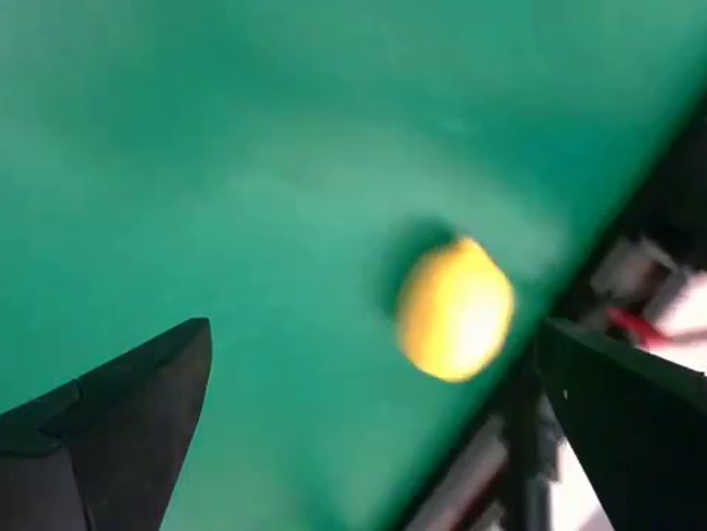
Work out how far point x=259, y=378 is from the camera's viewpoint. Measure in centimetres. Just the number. 26.6
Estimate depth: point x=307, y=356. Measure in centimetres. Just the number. 26.7
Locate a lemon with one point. x=452, y=309
